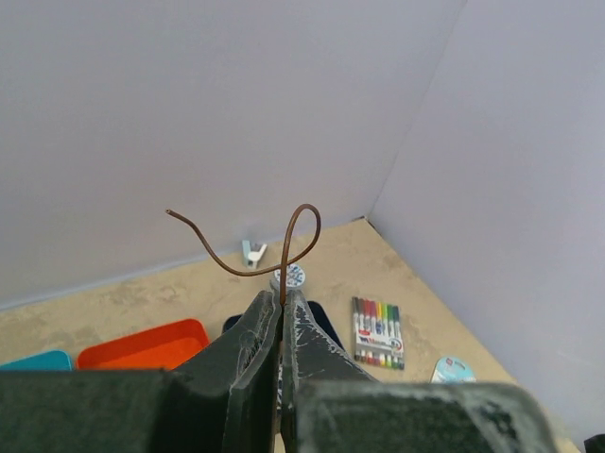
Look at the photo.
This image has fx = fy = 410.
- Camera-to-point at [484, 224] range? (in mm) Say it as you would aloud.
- eight hundred fifteen millimetres
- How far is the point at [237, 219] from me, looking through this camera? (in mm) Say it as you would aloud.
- eight hundred twelve millimetres
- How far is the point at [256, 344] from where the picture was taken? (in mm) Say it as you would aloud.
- ninety-one millimetres
